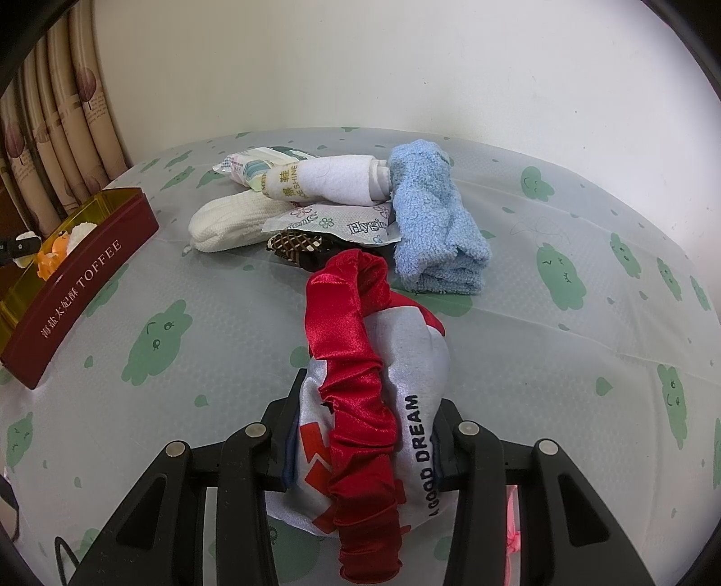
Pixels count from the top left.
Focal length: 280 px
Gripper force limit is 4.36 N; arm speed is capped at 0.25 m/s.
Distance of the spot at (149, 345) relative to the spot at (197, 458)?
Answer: I get 0.117 metres.
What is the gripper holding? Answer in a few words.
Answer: A white and red fabric item
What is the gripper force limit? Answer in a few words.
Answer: 4.36 N
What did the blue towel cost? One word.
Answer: Unknown
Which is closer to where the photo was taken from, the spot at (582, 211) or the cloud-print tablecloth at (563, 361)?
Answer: The cloud-print tablecloth at (563, 361), by the look of it.
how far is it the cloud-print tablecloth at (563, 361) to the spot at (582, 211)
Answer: Around 0.214 metres, point to point.
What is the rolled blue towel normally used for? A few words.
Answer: Drying or wiping things
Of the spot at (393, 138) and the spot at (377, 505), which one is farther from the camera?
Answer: The spot at (393, 138), I'd say.
